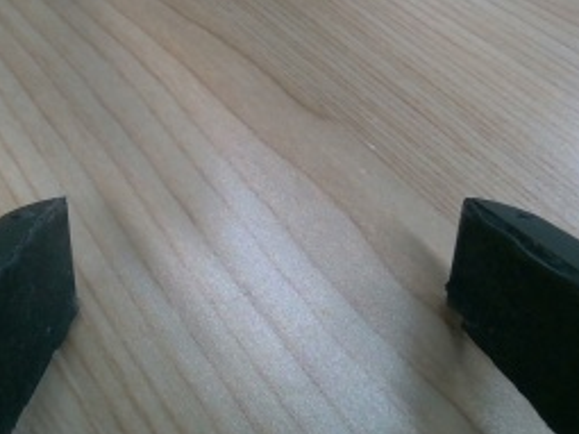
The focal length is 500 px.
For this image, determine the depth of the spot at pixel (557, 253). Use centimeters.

7.3 cm

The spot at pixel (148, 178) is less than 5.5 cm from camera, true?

no

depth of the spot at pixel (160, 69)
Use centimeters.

12.8 cm

